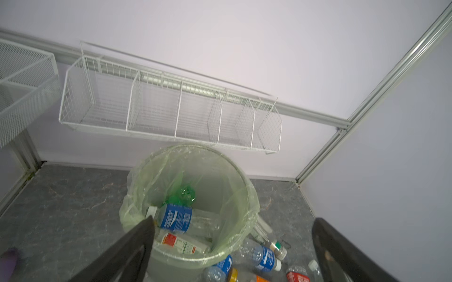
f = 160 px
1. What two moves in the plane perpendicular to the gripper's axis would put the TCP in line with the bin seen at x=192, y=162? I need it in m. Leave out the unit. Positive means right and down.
[-0.103, 0.182]
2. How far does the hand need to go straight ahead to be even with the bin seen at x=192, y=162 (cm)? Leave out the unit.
32.8
